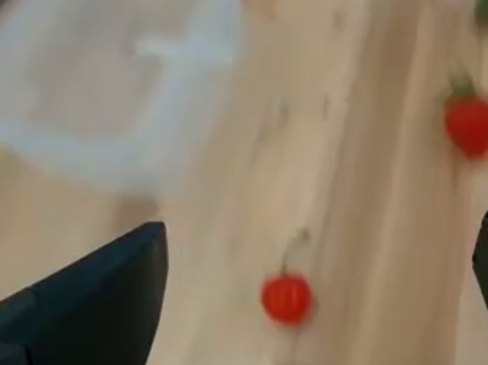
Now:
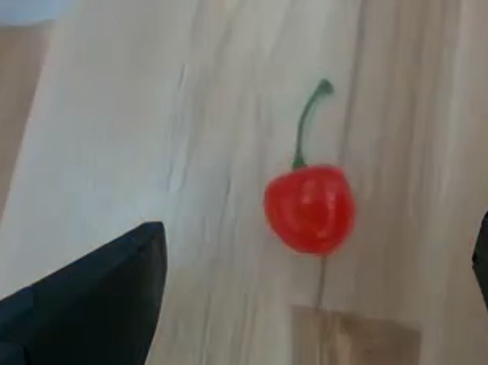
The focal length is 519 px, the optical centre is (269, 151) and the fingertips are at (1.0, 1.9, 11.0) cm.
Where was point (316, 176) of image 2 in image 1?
[289, 279]
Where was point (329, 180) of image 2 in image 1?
[296, 282]
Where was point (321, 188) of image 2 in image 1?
[291, 286]
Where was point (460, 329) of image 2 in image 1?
out of view
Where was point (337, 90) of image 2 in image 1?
[313, 237]
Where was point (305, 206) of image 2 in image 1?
[281, 295]
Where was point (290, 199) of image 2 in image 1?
[273, 290]
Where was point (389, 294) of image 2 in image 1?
[335, 359]
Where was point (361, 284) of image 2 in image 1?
[318, 351]
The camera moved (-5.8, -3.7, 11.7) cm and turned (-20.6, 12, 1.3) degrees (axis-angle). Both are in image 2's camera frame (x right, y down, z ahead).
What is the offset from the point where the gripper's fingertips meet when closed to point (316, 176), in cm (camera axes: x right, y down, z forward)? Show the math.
Same point in image 1: (289, 279)
Lens distortion: small
Corrected for the turn = (289, 279) rotated by (20.6, -12, -1.3) degrees = (180, 90)
Disparity in x = 180 - 316 = -136 px
Pixels from centre = 180 - 269 = -89 px
Depth = (focal length * move right - pixels from centre * move ahead) / disparity = (519 * (-5.8) - (-89) * 11.7) / (-136) = (-3010.2 - (-1041.3)) / (-136) = -1968.9 / (-136) = 14.5 cm
Right of the camera = (x - centre x) * depth / focal length = (316 - 269) * 14.5 / 519 = 1.3 cm
Down from the camera = (y - centre y) * depth / focal length = (176 - 151) * 14.5 / 519 = 0.7 cm
Offset = (right, down, depth) - fingertips = (1.3, 0.7, 14.5) - (1.0, 1.9, 11.0) = (0.3, -1.2, 3.5) cm
If I closed now, would that point be between the fingertips? no
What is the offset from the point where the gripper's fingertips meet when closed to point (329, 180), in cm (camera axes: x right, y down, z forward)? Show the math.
Same point in image 1: (296, 282)
Lens distortion: small
Corrected for the turn = (296, 282) rotated by (20.6, -12, -1.3) degrees = (187, 93)
Disparity in x = 187 - 329 = -142 px
Pixels from centre = 187 - 269 = -82 px
Depth = (focal length * move right - pixels from centre * move ahead) / disparity = (519 * (-5.8) - (-82) * 11.7) / (-142) = (-3010.2 - (-959.4)) / (-142) = -2050.8 / (-142) = 14.4 cm
Right of the camera = (x - centre x) * depth / focal length = (329 - 269) * 14.4 / 519 = 1.7 cm
Down from the camera = (y - centre y) * depth / focal length = (180 - 151) * 14.4 / 519 = 0.8 cm
Offset = (right, down, depth) - fingertips = (1.7, 0.8, 14.4) - (1.0, 1.9, 11.0) = (0.7, -1.1, 3.4) cm
If I closed now, would that point be between the fingertips? no
